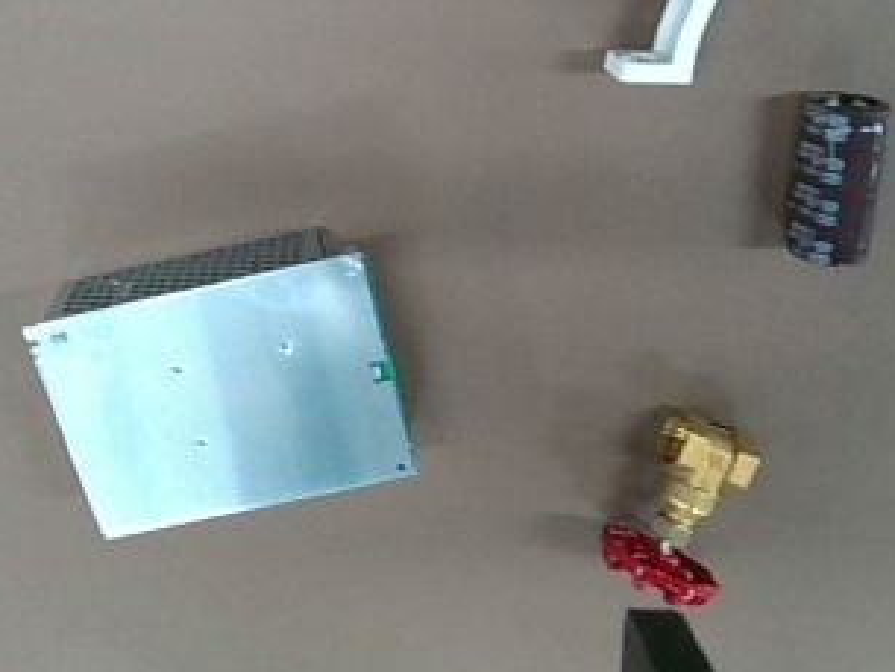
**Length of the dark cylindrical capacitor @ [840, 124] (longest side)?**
66 mm or so.

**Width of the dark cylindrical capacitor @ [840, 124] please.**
30 mm, roughly.

